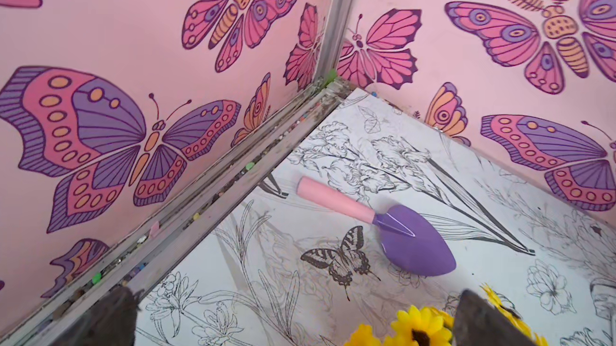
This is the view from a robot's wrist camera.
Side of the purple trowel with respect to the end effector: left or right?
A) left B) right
B)
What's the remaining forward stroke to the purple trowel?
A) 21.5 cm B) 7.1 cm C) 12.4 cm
A)
